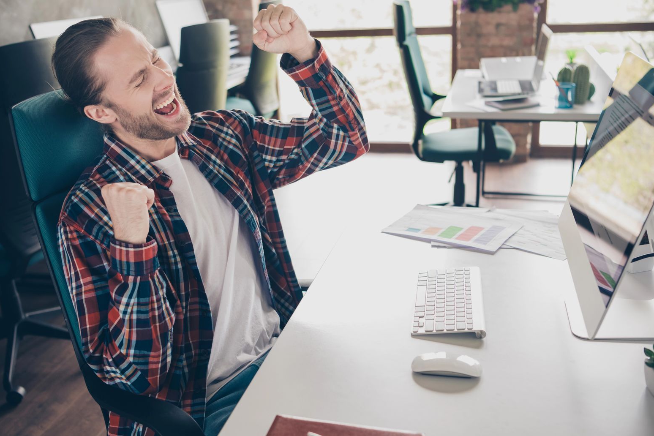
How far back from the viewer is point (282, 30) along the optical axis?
1377 mm

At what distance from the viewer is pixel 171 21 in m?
4.34

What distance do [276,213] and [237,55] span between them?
12.3 ft

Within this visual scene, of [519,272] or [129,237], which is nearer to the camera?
[129,237]

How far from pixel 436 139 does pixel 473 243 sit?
1.97 meters

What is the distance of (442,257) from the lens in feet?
4.74

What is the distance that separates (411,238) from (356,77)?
142 inches

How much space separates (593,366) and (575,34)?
3.93 meters

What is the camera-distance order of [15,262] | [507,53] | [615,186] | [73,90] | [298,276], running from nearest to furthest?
1. [615,186]
2. [73,90]
3. [15,262]
4. [298,276]
5. [507,53]

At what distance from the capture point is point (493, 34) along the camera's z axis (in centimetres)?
428

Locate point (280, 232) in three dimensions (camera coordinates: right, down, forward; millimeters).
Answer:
(-113, 34, 1520)

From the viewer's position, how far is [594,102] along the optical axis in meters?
2.92

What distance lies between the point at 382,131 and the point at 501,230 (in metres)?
3.54

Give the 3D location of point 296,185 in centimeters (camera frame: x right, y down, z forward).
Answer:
(-21, -22, 424)

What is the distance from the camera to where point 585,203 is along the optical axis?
3.92ft

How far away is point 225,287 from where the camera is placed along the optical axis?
1.35 m

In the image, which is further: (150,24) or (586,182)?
(150,24)

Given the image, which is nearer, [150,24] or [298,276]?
[298,276]

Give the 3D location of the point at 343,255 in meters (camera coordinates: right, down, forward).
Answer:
(0.04, 0.09, 1.48)

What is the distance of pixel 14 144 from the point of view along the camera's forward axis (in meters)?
1.16

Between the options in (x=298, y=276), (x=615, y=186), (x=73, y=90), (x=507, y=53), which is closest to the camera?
(x=615, y=186)

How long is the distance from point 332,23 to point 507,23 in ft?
4.45

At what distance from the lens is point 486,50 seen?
4.34 metres
